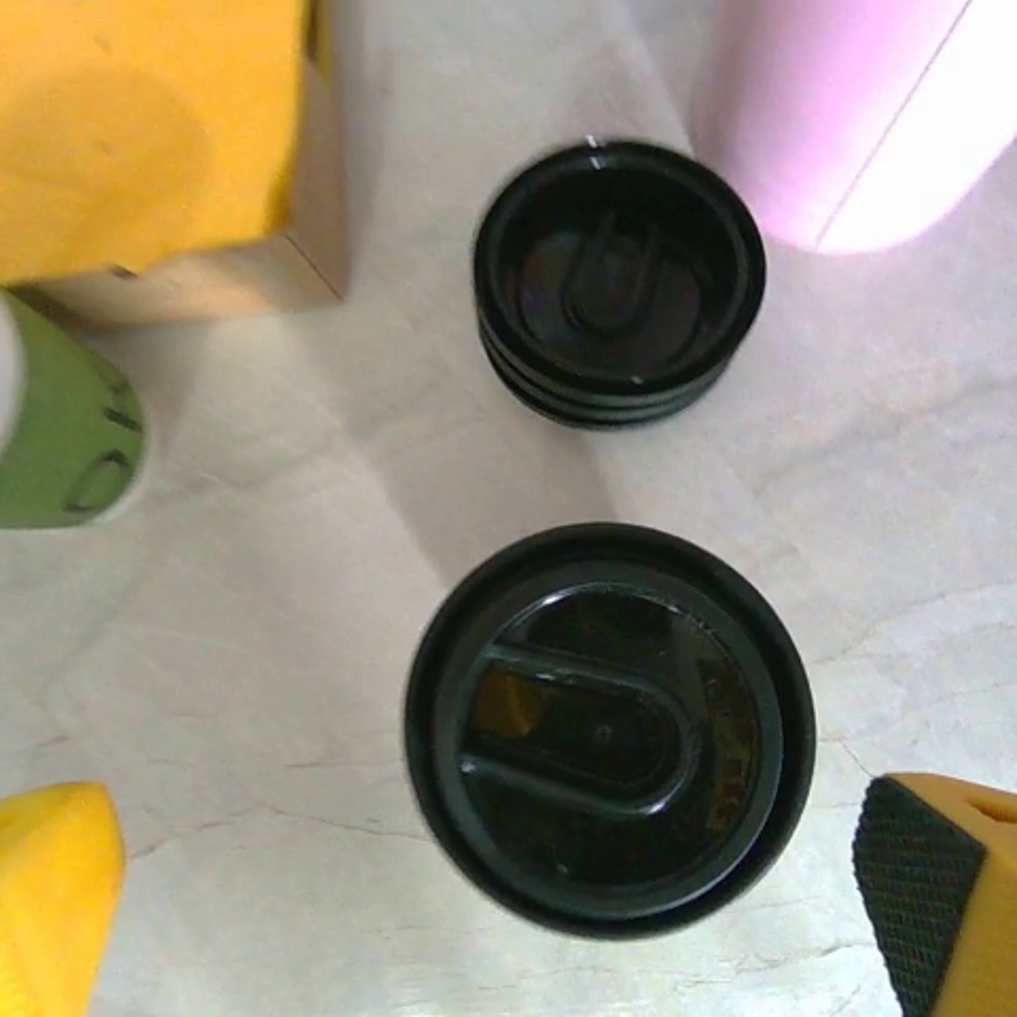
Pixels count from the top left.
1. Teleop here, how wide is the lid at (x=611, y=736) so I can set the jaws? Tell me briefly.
A gripper closing on the lid at (x=611, y=736) needs an opening of about 0.087 m.
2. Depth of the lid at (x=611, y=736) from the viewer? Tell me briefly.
The lid at (x=611, y=736) appears at a camera distance of 0.172 m.
